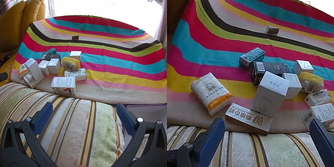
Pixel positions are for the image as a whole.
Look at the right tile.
The tall white box located at (271,94) has a width of 4.1 cm.
The actual length of the long gold-lettered box located at (248,121) is close to 7.9 cm.
Along the camera's viewing axis, the striped velvet cushion located at (269,159) is 14.0 cm out.
